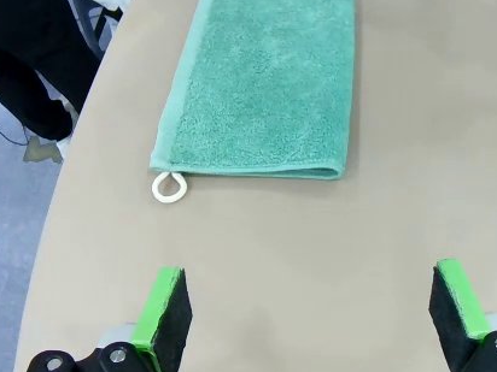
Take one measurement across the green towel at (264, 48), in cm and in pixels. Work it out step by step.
Real span ≈ 17.6 cm
Edge pixels: (184, 44), (352, 53)
Apparent span = √((352 - 184)² + (53 - 44)²) = 168 px
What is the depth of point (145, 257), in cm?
34.1
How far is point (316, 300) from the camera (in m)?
0.321
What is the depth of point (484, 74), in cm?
41.2
